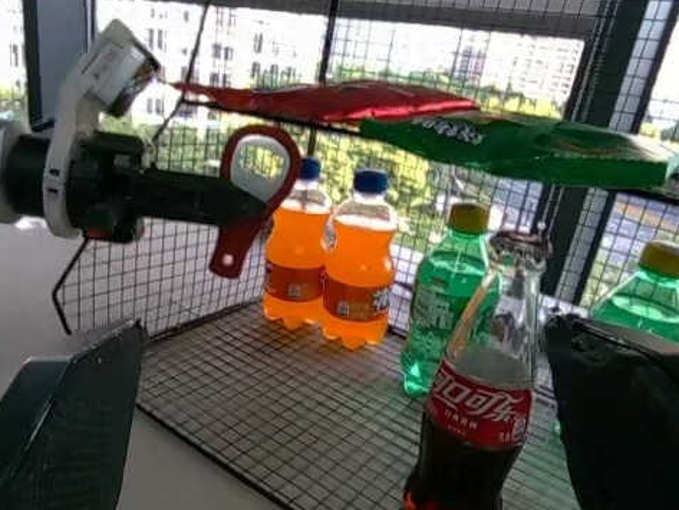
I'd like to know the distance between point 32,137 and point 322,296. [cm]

~26.3 cm

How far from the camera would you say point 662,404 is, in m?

~0.070 m

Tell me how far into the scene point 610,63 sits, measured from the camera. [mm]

~699 mm

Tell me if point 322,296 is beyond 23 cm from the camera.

Yep

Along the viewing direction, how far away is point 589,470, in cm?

~8.5 cm

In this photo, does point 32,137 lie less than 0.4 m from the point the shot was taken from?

Yep

